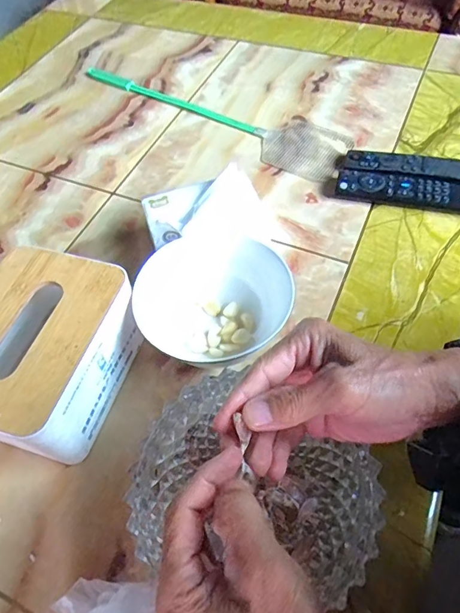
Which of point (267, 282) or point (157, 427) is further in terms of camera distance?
point (267, 282)

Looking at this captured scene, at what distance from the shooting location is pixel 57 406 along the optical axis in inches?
12.55

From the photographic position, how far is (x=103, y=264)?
38.1 cm

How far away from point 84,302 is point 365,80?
58.2 centimetres

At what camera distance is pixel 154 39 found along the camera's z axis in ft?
2.613

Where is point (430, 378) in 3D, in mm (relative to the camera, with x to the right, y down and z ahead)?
(122, 44, 266)

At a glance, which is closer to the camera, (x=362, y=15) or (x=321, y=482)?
(x=321, y=482)

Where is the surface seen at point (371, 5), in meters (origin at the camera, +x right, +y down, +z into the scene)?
(0.327, -0.699, 1.016)

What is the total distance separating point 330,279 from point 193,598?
0.337 m

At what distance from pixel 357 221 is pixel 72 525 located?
1.404 feet

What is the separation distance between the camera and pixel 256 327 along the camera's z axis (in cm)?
41.9

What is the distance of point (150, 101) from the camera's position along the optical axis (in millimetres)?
681

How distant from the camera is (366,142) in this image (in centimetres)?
60.1

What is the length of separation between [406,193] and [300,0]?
0.827m

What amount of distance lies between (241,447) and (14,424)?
0.530 ft

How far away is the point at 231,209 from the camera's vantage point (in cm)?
46.7

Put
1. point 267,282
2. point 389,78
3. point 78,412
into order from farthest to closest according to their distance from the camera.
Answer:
point 389,78
point 267,282
point 78,412

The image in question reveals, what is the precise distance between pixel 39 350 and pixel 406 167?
46.6 centimetres

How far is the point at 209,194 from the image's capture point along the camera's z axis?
456 millimetres

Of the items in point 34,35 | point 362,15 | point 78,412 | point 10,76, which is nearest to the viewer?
point 78,412

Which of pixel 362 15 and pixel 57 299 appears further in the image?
pixel 362 15

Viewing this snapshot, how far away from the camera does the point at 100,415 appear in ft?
1.274

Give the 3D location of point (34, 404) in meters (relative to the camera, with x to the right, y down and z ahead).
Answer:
(-0.139, 0.070, 0.311)
